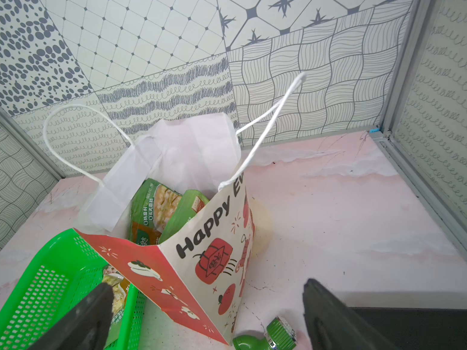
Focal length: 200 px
Is the bag at pixel [188, 273] positioned less than 20 cm from the arm's fingertips? (Y/N)
=> Y
Measure the gap from the fingertips to the green tap at pixel [278, 341]. Report lengths in cm.
=> The fingertips are 25.9 cm from the green tap at pixel [278, 341].
